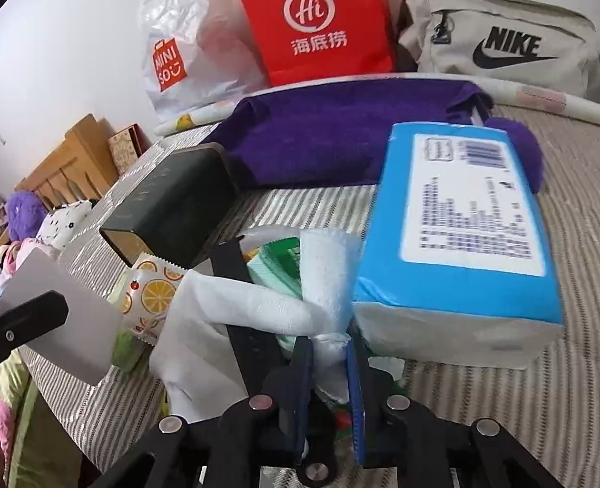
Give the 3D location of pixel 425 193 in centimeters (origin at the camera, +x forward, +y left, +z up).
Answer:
(13.6, -6.2, 2.7)

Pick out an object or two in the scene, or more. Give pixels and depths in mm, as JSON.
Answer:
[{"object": "blue tissue pack", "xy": [462, 228], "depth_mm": 114}, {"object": "white cloth glove", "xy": [252, 306], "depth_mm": 126}]

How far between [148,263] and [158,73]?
50.1cm

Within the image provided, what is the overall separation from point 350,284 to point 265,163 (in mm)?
173

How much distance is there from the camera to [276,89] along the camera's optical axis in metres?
0.427

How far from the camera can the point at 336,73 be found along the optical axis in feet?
1.459

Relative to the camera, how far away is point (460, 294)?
95 mm

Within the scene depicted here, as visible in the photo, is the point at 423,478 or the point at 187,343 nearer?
the point at 423,478

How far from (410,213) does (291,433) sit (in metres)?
0.106

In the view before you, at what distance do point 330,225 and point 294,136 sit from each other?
0.173 m

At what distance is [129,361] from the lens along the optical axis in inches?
7.03

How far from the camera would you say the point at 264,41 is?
0.436 meters

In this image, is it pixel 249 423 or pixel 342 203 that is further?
pixel 342 203

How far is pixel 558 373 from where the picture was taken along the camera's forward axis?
101 millimetres

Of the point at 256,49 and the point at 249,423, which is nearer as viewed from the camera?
the point at 249,423

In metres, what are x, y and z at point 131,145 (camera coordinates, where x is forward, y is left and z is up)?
(0.809, 0.557, 0.329)

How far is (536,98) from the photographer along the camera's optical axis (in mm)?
273

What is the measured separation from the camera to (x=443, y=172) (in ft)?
0.472
